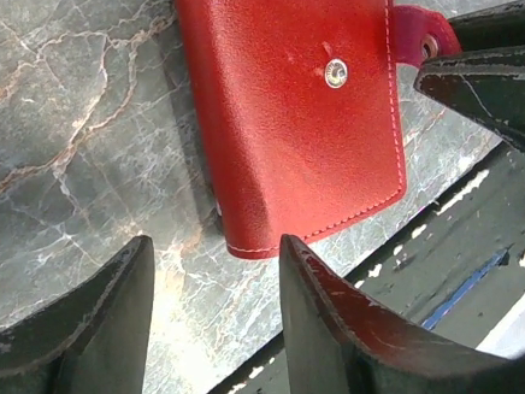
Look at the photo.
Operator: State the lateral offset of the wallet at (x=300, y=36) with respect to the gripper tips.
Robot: right: 2.6 centimeters
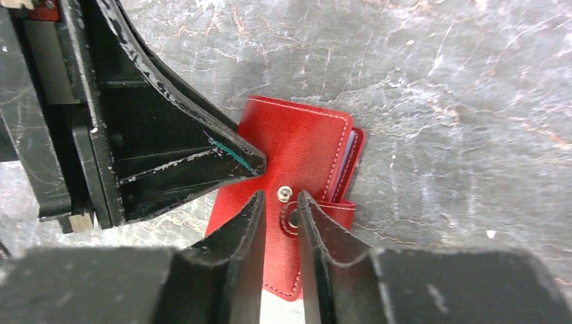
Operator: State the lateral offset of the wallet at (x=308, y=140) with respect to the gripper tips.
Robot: right: 1.5 centimeters
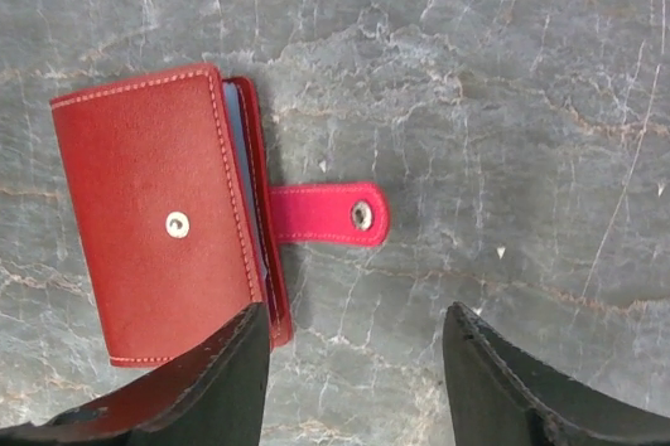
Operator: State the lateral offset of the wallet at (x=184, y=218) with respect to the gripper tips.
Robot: left: 6.0 centimeters
